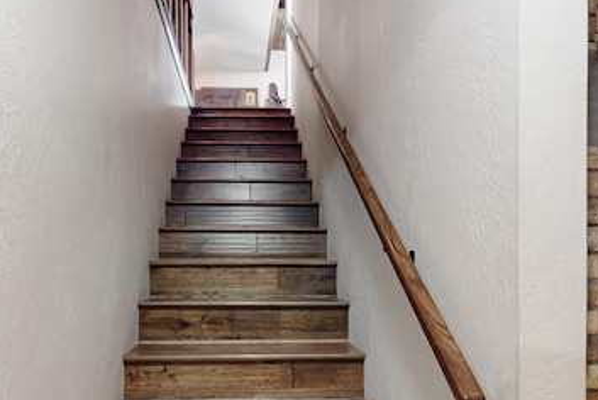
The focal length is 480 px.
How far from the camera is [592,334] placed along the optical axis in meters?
1.11

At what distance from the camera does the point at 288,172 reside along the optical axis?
3492 millimetres

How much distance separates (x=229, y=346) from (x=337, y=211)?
0.92 meters

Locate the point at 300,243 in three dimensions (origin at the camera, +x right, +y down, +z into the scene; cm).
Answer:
(0, 26, 277)

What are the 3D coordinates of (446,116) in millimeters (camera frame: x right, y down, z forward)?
(362, -201, 1282)

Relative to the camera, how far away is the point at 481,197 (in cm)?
109

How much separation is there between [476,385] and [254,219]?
2102 mm

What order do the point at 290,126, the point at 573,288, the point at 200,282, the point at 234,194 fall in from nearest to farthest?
the point at 573,288
the point at 200,282
the point at 234,194
the point at 290,126

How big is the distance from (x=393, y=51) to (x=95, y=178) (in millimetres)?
1068

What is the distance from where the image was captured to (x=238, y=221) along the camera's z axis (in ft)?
9.57

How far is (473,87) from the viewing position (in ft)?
3.78

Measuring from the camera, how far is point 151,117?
8.38ft

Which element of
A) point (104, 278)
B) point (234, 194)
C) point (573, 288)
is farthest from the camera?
point (234, 194)

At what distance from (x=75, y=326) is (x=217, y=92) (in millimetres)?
8581

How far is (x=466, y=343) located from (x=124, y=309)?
1.29 metres

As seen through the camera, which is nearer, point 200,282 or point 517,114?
point 517,114

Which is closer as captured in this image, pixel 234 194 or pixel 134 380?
pixel 134 380

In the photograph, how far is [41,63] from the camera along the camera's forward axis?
3.65 ft

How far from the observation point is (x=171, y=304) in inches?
80.6

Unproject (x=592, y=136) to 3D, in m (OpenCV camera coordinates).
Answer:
(0.66, -0.13, 1.18)

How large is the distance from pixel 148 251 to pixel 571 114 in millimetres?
1913

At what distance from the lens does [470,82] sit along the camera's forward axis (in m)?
1.17
